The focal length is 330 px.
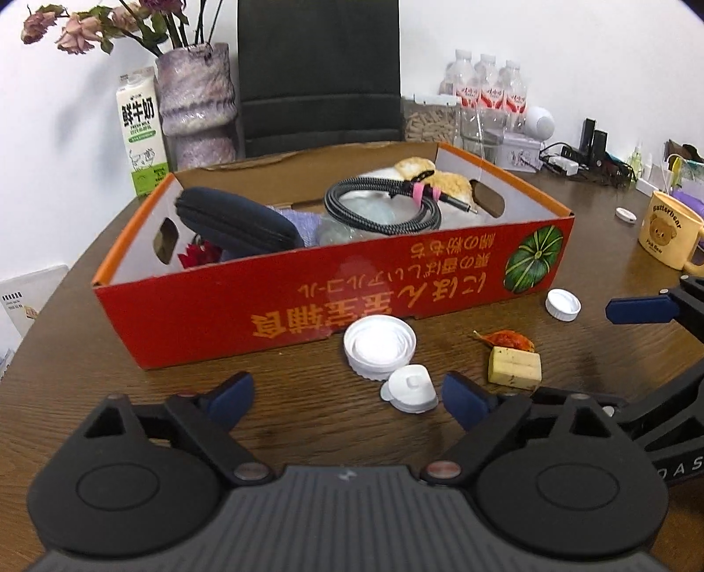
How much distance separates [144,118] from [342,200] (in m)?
0.44

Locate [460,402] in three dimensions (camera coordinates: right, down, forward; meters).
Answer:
(0.044, 0.043, 0.120)

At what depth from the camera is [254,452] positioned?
14.7 cm

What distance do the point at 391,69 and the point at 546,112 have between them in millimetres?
386

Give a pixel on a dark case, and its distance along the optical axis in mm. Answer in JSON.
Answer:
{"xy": [233, 225], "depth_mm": 151}

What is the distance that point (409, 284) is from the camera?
0.19m

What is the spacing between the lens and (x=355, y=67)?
0.42 meters

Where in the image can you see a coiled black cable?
(383, 207)

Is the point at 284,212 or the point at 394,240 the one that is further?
the point at 284,212

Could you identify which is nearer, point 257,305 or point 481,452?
point 481,452

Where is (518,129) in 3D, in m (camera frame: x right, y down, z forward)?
(0.357, -0.348, 0.566)

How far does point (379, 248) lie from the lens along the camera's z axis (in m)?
0.17

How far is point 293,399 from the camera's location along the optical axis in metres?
0.17

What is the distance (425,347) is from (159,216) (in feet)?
0.79

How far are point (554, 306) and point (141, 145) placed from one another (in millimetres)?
621

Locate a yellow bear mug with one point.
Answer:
(669, 238)

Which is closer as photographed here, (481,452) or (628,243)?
(481,452)

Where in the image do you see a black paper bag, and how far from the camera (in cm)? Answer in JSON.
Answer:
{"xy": [319, 75], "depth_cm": 42.5}

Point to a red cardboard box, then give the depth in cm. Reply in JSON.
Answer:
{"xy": [308, 304], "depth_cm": 18.3}

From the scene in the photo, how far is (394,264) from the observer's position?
0.18 meters

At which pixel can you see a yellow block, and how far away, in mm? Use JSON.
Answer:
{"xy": [514, 368], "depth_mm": 169}

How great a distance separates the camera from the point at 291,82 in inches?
16.74

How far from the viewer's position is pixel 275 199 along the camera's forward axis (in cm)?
36.7
